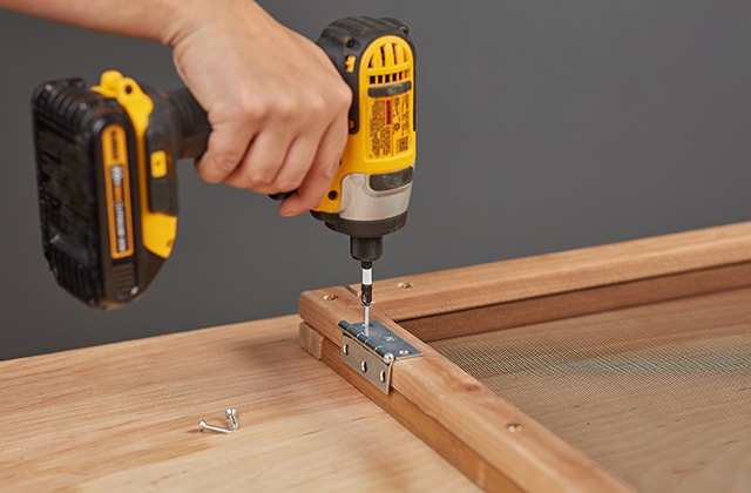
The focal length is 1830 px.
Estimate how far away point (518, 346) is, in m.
1.216
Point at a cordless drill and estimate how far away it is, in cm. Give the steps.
Position in the image: (169, 126)
Endpoints: (39, 203), (412, 119)
Size in the image = √((412 − 39)² + (203 − 119)²) = 382 px
Physical size ≈ 21.4 cm
Distance from the camera = focal length × physical size ÷ size in the image = 1830 × 21.4 ÷ 382 = 102.5 cm
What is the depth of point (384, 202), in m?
1.132
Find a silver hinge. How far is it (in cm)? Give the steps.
Position in the image: (373, 351)
Endpoints: (339, 325), (393, 363)
Size in the image = √((393 − 339)² + (363 − 325)²) = 66 px
Physical size ≈ 4.1 cm
Distance from the camera = focal length × physical size ÷ size in the image = 1830 × 4.1 ÷ 66 = 113.7 cm
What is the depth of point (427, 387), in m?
1.079
